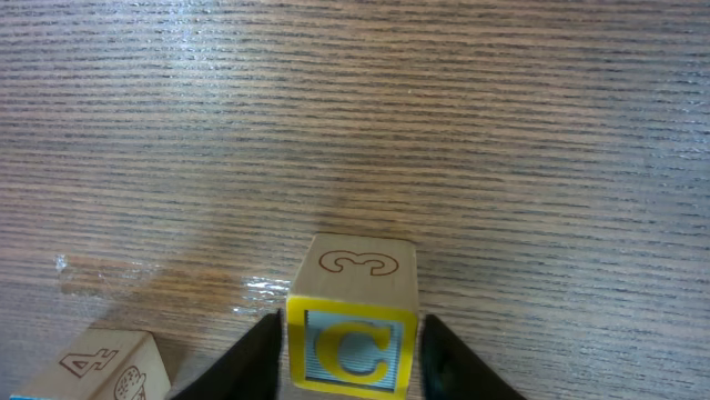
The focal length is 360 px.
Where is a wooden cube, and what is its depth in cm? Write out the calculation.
Location: (353, 299)
Edges: (287, 310), (416, 322)
Span in pixels = sqrt((416 - 287)**2 + (322 - 310)**2) = 130 px
Real span ~ 2.9 cm
Depth = focal length * real span / span in pixels = 360 * 2.9 / 130 = 8.0 cm
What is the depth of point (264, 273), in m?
0.12
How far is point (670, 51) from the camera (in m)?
0.08
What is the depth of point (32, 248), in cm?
12.6
